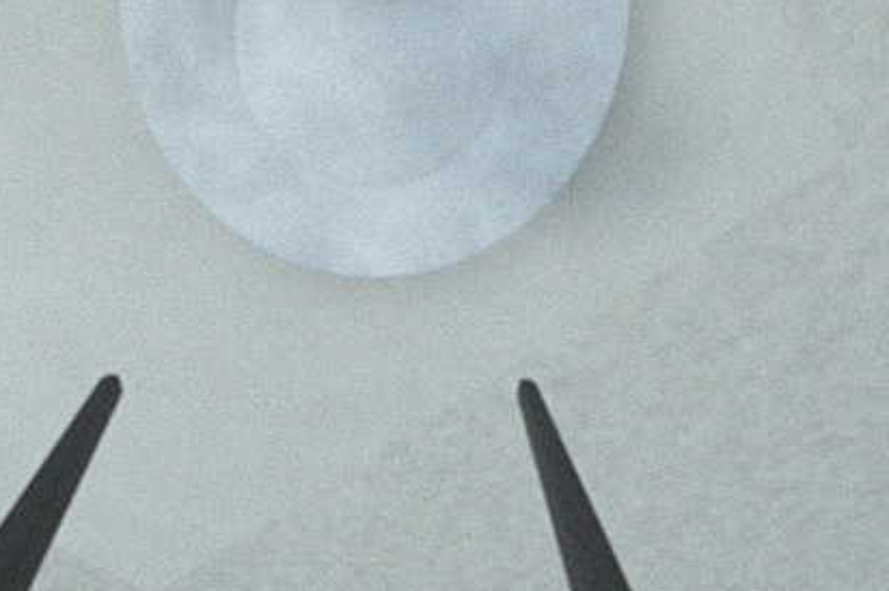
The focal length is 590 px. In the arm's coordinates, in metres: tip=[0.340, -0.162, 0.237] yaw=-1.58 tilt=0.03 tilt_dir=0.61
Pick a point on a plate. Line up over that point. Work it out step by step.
Plate: pixel (374, 70)
Where the gripper would land: (359, 91)
Offset right in the picture ~ 0.009 m
Offset up in the picture ~ 0.011 m
Picture right, in the arm's axes = (cos(yaw), sin(yaw)) = (cos(-1.58), sin(-1.58)) = (-0.009, -1.000)
Picture up, in the arm's axes = (-sin(yaw), cos(yaw)) = (1.000, -0.009)
Move = offset right * picture right + offset up * picture up = 0.009 * (-0.009, -1.000) + 0.011 * (1.000, -0.009) = (0.011, -0.009) m
Goal = tip + move = (0.340, -0.162) + (0.011, -0.009) = (0.351, -0.171) m
Length of the move = sqrt(0.011**2 + (-0.009)**2) = 0.014 m
Lined up already (within 0.02 m)? 0.014 < 0.02, so yes
